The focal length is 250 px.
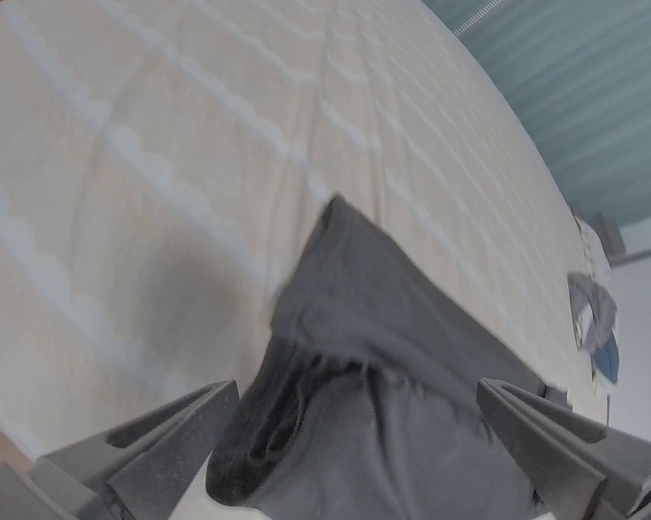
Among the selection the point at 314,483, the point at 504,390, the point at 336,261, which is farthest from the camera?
the point at 336,261

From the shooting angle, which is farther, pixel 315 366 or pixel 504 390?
pixel 315 366

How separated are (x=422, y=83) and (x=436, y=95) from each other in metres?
0.04

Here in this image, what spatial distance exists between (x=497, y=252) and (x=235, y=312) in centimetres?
33.4

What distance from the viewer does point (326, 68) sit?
22.7 cm

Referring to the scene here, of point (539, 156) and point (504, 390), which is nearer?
point (504, 390)

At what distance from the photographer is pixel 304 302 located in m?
0.15

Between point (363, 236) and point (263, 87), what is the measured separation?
144 mm

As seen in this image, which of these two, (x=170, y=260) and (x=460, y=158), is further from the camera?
(x=460, y=158)

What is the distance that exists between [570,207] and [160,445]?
2069 millimetres

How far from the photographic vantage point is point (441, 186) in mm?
268

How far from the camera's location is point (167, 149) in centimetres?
13.1

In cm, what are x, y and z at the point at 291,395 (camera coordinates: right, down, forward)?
(-1.8, 6.9, 12.1)

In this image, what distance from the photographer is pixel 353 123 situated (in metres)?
0.22

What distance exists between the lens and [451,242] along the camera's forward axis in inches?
9.72

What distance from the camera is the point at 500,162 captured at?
432 millimetres

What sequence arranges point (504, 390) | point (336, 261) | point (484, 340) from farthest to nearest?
point (484, 340) > point (336, 261) > point (504, 390)

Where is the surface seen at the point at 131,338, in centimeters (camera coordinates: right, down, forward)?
(-9.0, 3.5, 10.0)

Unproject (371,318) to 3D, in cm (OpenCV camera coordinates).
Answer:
(2.9, 3.8, 16.0)

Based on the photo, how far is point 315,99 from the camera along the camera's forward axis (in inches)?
7.95

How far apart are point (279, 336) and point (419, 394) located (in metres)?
0.11

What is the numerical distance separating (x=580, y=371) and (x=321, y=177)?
858mm

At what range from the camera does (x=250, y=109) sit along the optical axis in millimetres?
167
